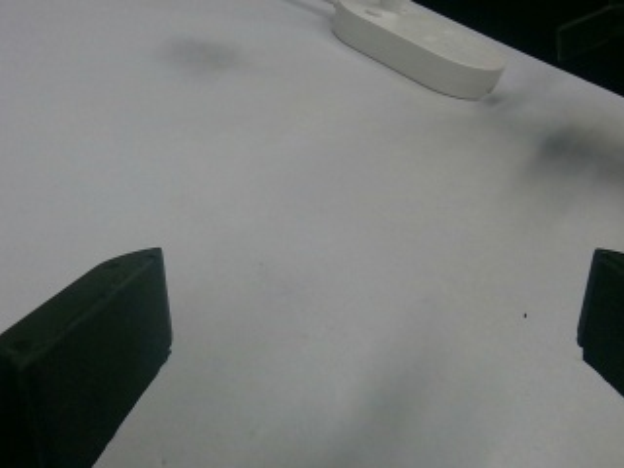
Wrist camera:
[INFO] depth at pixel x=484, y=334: 193 millimeters
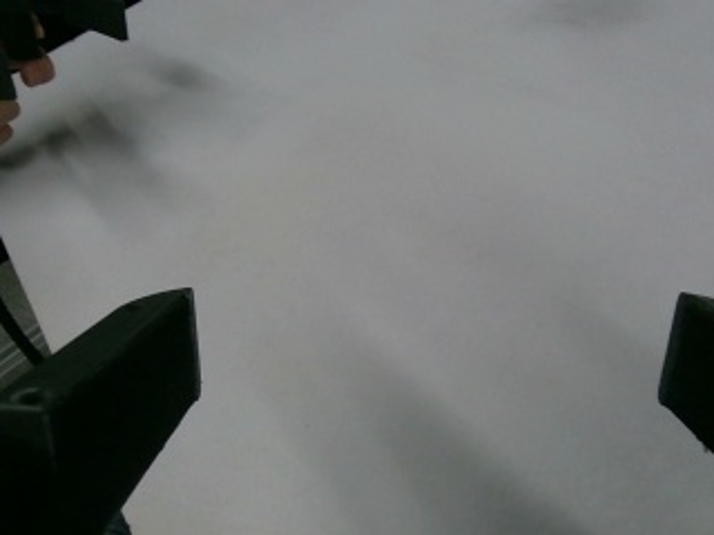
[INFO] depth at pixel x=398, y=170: 244 millimeters
